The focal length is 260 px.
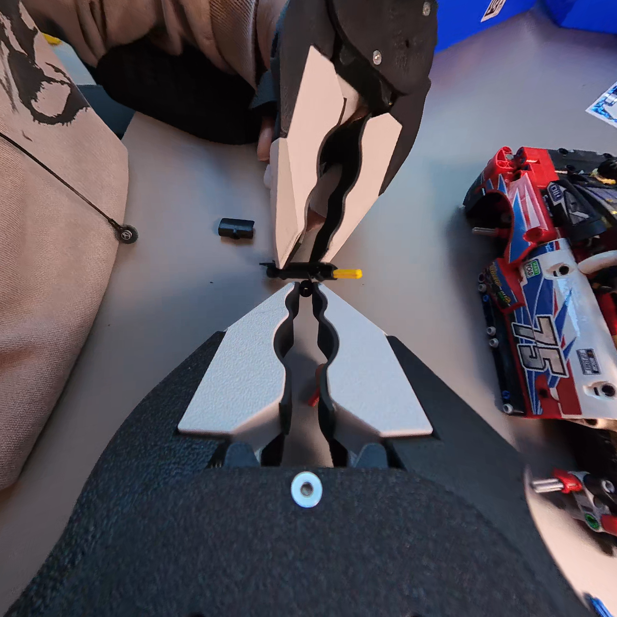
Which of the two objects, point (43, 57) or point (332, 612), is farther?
point (43, 57)

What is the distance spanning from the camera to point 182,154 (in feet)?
0.734

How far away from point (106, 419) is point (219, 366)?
111 millimetres

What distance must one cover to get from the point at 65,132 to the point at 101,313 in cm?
12.7

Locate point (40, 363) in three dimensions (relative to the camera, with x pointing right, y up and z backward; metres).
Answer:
(-0.138, -0.029, -0.134)

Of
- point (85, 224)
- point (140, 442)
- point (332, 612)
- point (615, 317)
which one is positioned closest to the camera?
point (332, 612)

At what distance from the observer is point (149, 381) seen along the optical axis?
0.150m

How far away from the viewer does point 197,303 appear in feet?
0.562

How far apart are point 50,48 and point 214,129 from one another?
119mm

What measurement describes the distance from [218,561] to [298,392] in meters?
0.113

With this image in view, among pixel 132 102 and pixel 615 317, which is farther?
pixel 132 102

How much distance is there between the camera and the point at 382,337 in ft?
0.308

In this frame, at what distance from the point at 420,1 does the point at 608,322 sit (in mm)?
195

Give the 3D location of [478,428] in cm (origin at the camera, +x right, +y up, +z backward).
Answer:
(4.2, -3.0, -6.4)

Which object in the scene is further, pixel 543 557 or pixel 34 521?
pixel 34 521

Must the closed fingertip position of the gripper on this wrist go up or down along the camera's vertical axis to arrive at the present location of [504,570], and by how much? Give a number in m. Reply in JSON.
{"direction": "down", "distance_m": 0.055}

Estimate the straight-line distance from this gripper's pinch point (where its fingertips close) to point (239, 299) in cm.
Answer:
5.2

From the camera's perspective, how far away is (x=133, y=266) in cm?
17.9

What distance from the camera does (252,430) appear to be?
66mm

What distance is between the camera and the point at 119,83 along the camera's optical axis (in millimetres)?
232

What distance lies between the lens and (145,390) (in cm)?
14.8

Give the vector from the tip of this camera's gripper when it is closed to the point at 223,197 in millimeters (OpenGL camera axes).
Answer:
(-68, 74, -55)

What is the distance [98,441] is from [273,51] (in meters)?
0.213

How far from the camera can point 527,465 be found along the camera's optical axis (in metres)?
0.145

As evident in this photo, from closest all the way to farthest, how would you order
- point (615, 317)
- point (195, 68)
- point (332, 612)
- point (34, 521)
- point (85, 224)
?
1. point (332, 612)
2. point (34, 521)
3. point (615, 317)
4. point (85, 224)
5. point (195, 68)

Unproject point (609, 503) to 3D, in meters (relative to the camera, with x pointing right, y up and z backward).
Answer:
(0.141, -0.091, -0.121)

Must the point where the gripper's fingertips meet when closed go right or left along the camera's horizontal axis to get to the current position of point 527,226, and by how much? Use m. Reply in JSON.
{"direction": "right", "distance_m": 0.133}
